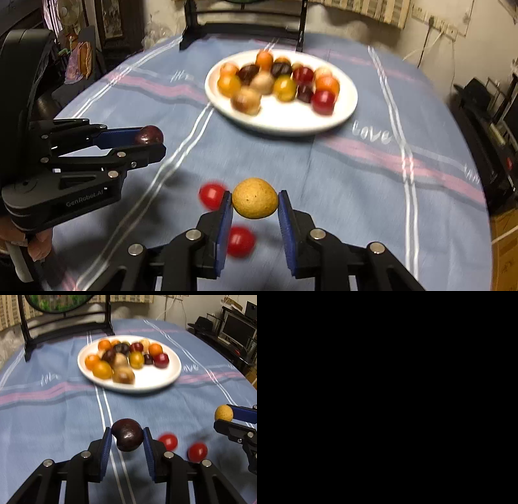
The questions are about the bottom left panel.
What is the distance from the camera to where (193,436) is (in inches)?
7.60

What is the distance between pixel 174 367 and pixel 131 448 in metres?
0.24

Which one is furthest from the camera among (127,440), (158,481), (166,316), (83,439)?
(166,316)

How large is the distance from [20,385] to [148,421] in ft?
1.07

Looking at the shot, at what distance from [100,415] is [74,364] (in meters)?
0.18

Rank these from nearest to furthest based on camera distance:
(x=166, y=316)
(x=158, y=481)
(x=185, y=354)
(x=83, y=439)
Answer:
(x=158, y=481) < (x=83, y=439) < (x=185, y=354) < (x=166, y=316)

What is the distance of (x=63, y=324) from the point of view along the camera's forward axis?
86.7 centimetres

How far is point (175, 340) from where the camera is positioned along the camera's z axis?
44.5cm

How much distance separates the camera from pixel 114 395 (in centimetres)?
23.8

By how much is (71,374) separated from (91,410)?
0.13 metres

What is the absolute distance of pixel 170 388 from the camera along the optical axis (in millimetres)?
266

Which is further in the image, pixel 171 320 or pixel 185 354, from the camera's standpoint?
pixel 171 320

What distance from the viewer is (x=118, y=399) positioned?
23.4 cm

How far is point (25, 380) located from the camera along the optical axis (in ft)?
0.85

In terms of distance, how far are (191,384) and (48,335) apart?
0.52 m

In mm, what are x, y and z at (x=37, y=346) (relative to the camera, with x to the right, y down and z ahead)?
(-386, -223, 407)

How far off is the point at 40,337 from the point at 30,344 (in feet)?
0.17

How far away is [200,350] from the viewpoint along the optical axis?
41.5 centimetres

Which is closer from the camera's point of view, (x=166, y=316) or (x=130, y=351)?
(x=130, y=351)

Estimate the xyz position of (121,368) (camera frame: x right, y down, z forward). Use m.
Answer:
(-0.014, -0.061, 0.244)

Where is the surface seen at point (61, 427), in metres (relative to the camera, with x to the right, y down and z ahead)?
(-0.112, 0.046, 0.191)

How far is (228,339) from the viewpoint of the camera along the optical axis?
40.72 inches

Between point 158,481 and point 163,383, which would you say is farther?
point 163,383
